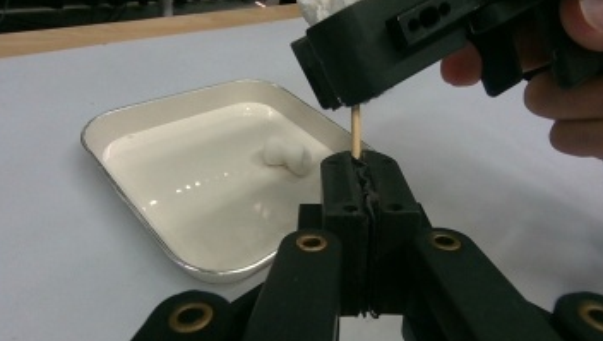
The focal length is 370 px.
Prompt: What distance is the point at (576, 196) from the camera at? Report lengths in cm. No need to be exact.
Response: 29 centimeters.

Prompt: What's the spatial distance between the point at (268, 242) and the point at (36, 117)? Report lengths in cm. No need to be exact.
Response: 18 centimeters.

Prompt: is the point at (184, 29) nearer to camera compared to the tray seen at (131, 129)
Response: No.

Prompt: distance the tray seen at (131, 129) and the point at (442, 329)
Report lengths in cm. No need to be exact.
Response: 24 centimeters.

Prompt: Camera-to-point at (442, 329) range? Report lengths in cm. No need to be exact.
Response: 6 centimeters.

Prompt: When you look at this picture and think about how far things are from the camera, which would you say is nearer, the point at (268, 242) or the point at (36, 117)?
Response: The point at (268, 242).

Prompt: Which lies at a shorter distance from the camera: the point at (35, 177) or the point at (305, 146)?
Response: The point at (35, 177).

